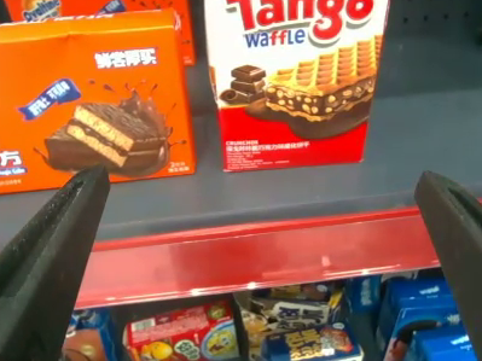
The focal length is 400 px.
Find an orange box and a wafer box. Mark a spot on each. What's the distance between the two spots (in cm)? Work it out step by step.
Orange box: pixel (22, 102), depth ≈ 23.6 cm
Wafer box: pixel (294, 30), depth ≈ 21.9 cm
Difference across the image ≈ 16.4 cm
Depth difference = 23.6 − 21.9 = 1.7 cm
Straight-line distance = √(difference across the image² + depth difference²) = √(16.4² + 1.7²) = 16.5 cm
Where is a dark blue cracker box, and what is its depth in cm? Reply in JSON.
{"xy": [312, 355], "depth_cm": 44.5}
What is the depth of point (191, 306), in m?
0.580
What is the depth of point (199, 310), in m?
0.573
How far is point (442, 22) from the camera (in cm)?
47.5
